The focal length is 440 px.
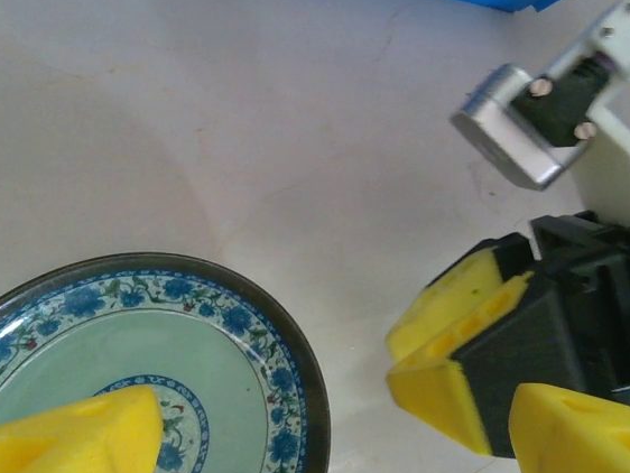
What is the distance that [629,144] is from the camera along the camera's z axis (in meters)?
0.130

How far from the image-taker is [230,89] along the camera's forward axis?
21.4cm

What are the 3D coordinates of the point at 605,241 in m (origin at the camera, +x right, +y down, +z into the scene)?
(0.094, 0.002, 0.139)

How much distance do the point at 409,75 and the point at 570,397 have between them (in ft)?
0.784

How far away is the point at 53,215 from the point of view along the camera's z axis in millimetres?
168

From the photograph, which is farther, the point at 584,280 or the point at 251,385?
the point at 251,385

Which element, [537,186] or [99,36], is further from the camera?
[99,36]

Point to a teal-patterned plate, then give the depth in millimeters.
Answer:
(218,370), 184 millimeters

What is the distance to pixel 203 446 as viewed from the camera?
0.177 metres

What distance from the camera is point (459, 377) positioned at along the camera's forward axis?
13.3 centimetres

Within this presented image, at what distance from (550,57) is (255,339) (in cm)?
35.0

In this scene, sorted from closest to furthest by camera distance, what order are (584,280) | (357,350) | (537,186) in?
(584,280) → (537,186) → (357,350)

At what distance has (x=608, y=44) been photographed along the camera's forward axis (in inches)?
4.93

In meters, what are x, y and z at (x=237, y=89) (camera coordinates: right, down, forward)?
(-0.038, -0.071, 0.216)

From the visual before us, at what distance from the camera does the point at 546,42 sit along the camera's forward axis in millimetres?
371

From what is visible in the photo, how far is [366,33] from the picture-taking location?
10.44 inches

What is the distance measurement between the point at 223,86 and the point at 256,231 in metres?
0.071

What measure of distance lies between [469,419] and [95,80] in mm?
191
